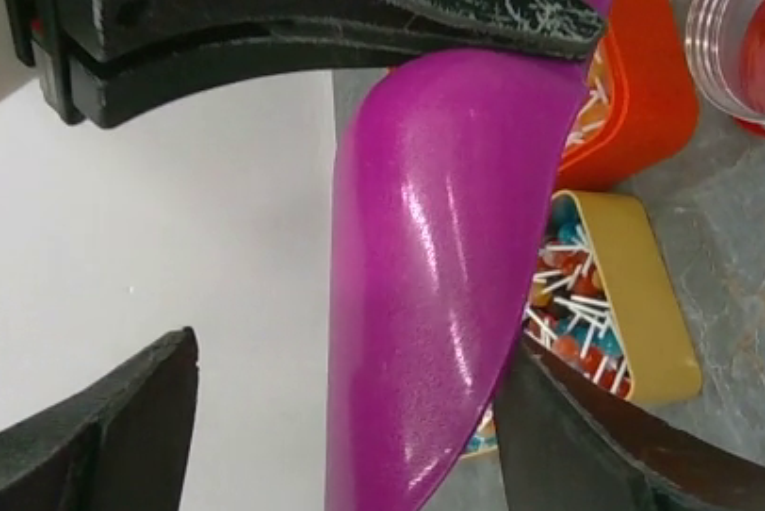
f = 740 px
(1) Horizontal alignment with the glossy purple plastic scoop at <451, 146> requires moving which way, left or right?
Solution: right
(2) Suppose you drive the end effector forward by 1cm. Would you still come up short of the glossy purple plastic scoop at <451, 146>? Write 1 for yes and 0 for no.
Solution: 1
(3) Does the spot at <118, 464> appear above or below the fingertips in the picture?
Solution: below
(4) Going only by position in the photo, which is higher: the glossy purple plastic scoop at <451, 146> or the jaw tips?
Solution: the glossy purple plastic scoop at <451, 146>
